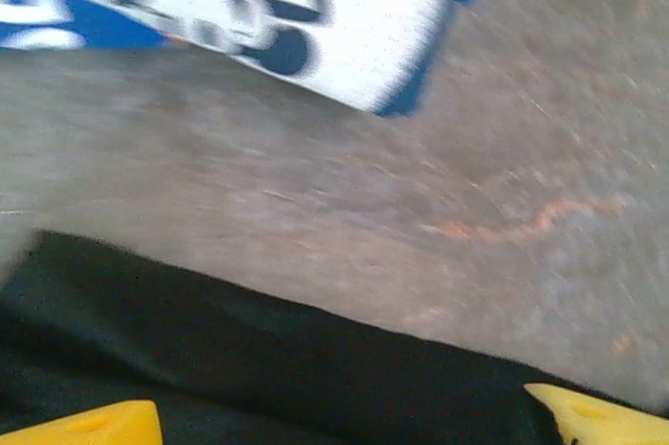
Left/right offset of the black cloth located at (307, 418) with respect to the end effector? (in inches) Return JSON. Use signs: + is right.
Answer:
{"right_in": -0.5}
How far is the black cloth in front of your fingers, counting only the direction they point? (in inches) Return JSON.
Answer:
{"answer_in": 4.6}
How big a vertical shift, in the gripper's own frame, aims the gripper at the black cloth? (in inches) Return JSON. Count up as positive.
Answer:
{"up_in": -5.0}
